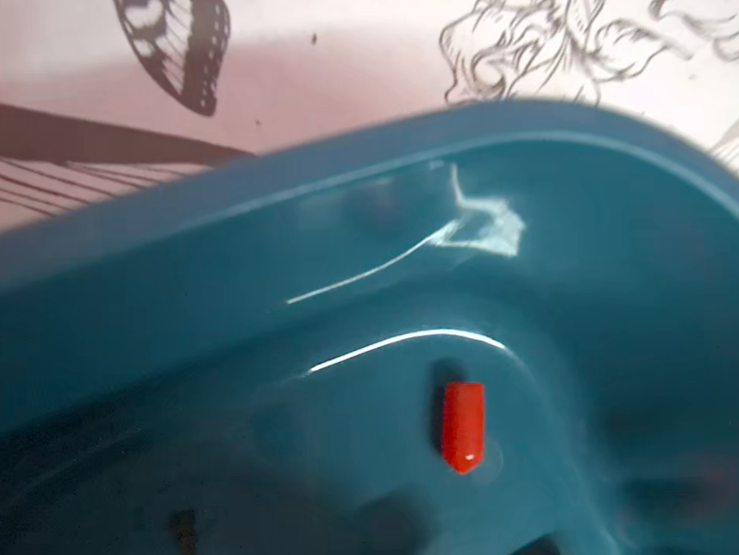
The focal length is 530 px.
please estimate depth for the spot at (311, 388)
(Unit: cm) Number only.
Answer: 11.7
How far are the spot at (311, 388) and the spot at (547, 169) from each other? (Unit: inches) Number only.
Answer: 2.7
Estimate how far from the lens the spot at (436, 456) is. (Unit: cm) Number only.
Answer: 11.7
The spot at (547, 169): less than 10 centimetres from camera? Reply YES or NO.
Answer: YES.
